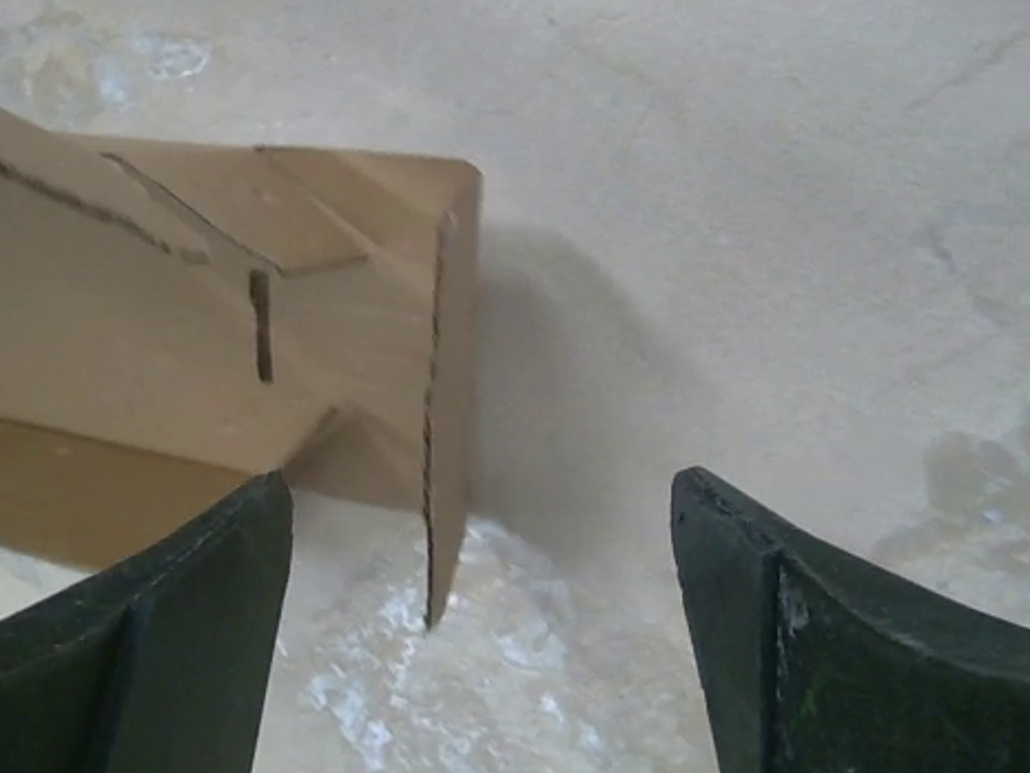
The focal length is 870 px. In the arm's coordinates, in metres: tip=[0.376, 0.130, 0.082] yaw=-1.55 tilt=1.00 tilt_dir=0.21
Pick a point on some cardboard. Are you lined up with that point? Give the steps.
Cardboard: at (18, 324)
Spot straight below the gripper: (550, 476)
Gap right in the picture: about -0.149 m
Gap up in the picture: about 0.043 m
Picture right, in the arm's axes = (cos(yaw), sin(yaw)) = (cos(-1.55), sin(-1.55)) = (0.021, -1.000)
Picture up, in the arm's axes = (-sin(yaw), cos(yaw)) = (1.000, 0.021)
Move = gap right * picture right + gap up * picture up = -0.149 * (0.021, -1.000) + 0.043 * (1.000, 0.021) = (0.040, 0.150) m
Goal = tip + move = (0.376, 0.130) + (0.040, 0.150) = (0.416, 0.280) m
Distance to move = sqrt(0.040^2 + 0.150^2) = 0.155 m
Lined up (within 0.02 m)? 0.155 >= 0.02, so no
